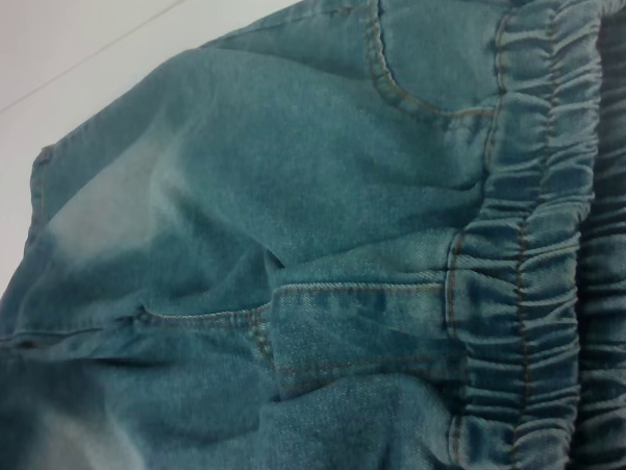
Input: Say how far the waistband seen at (543, 250) is from the surface at (361, 140).
Output: 101 millimeters
Input: Tell me how far into the scene the waistband seen at (543, 250) sits, measured from the camera.
Output: 217 millimeters
Input: What's the depth of the surface at (361, 140) in this frame?
Output: 285 millimeters
Input: Is it the surface at (558, 227) or the surface at (269, 212) that's closer to the camera?
Output: The surface at (558, 227)
Input: What distance separates the surface at (432, 158) from the camera?
Output: 263 millimeters
Input: Roughly how far is the surface at (558, 227) from the surface at (432, 158) in the actual scene?
Output: 65 millimeters
Input: What's the camera depth reading for the surface at (309, 313)?
Output: 265 millimeters
Input: Say the depth of the surface at (412, 419).
Output: 236 millimeters
